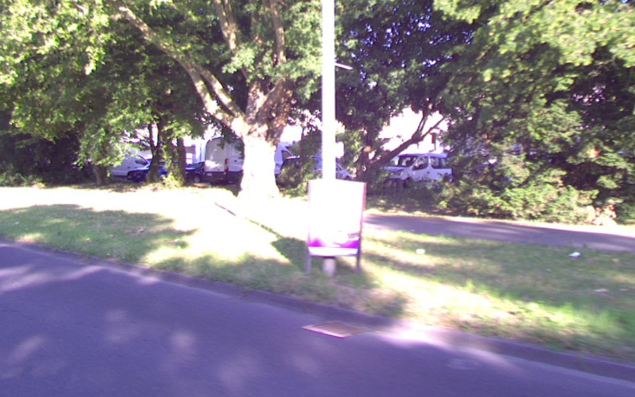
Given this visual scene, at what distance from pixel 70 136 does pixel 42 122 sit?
804 cm

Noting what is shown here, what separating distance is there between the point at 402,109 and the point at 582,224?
1137 centimetres

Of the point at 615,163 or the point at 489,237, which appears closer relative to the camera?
the point at 489,237

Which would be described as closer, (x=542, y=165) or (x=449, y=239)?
(x=449, y=239)

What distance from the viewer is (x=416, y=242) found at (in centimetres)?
940

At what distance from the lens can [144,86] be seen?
1021 inches

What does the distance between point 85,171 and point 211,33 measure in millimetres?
16759

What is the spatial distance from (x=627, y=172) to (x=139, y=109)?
18358 millimetres

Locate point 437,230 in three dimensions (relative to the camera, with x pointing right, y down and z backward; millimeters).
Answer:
(2151, 550, -11293)

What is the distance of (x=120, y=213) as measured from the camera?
1469 centimetres

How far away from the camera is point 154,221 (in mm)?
12835

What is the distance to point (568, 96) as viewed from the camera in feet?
50.0

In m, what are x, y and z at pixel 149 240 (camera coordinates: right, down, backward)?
(-2.59, 0.63, -10.03)

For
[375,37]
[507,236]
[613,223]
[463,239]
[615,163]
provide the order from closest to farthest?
[463,239] < [507,236] < [613,223] < [615,163] < [375,37]

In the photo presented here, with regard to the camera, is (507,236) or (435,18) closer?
(507,236)

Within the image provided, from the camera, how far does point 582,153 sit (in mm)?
15231

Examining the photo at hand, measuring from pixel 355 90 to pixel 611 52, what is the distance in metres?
11.1

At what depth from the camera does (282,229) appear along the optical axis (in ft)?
36.1

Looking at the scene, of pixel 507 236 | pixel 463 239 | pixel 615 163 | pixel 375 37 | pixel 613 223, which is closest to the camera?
pixel 463 239

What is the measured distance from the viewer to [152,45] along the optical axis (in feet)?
88.8

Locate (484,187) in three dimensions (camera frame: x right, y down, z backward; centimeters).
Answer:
(467, -29, -1737)

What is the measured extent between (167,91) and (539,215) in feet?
63.4

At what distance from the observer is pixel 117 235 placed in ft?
36.3
